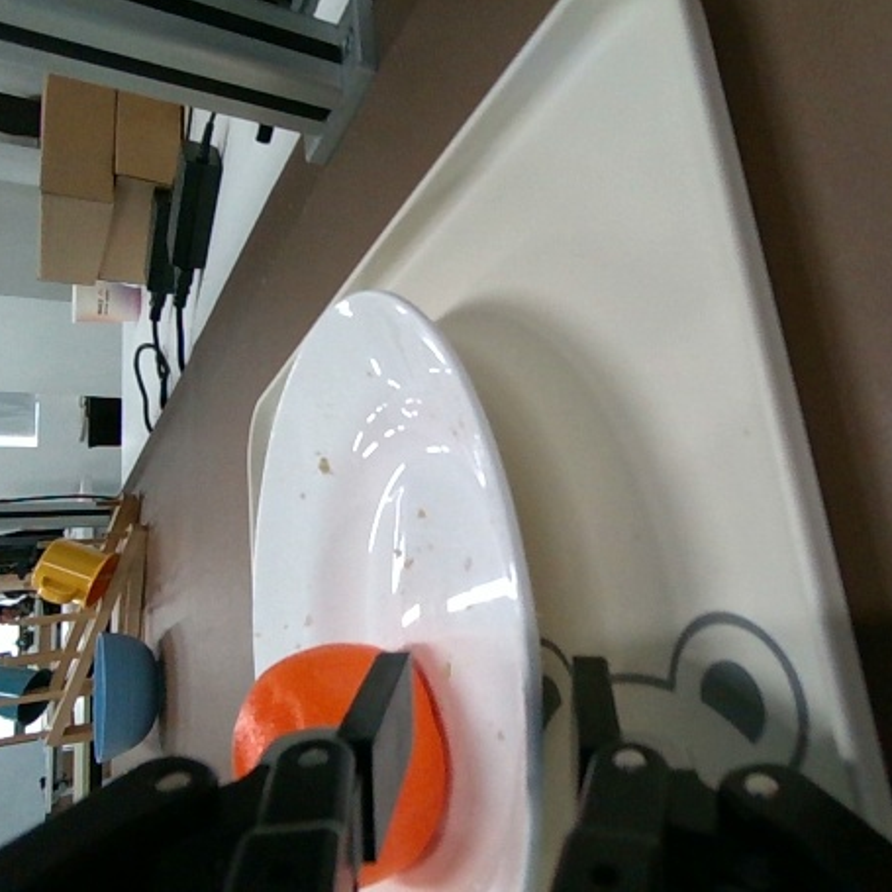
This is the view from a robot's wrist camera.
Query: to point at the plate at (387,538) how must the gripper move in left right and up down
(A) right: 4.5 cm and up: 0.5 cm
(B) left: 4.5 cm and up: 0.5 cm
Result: (B) left: 4.5 cm and up: 0.5 cm
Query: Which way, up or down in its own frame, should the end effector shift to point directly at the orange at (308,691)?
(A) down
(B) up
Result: (A) down
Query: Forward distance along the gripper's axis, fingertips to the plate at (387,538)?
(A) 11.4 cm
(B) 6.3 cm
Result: (A) 11.4 cm
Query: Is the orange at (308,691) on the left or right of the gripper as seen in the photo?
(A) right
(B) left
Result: (B) left
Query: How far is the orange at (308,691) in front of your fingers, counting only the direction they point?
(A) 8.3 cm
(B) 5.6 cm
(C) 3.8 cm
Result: (B) 5.6 cm
